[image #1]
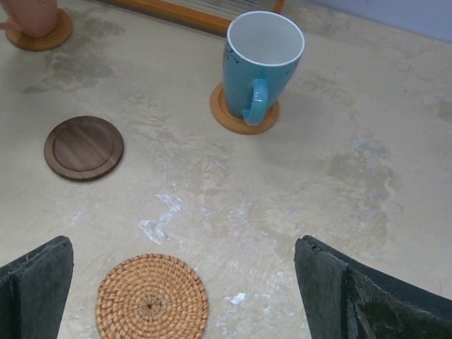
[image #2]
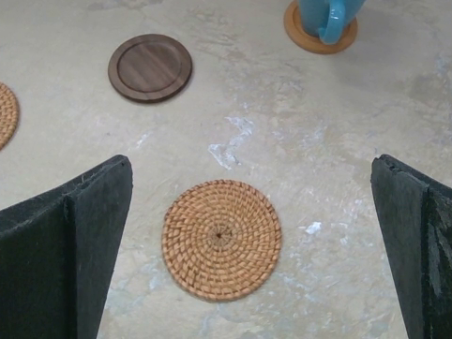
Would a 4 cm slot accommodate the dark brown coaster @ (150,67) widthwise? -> No
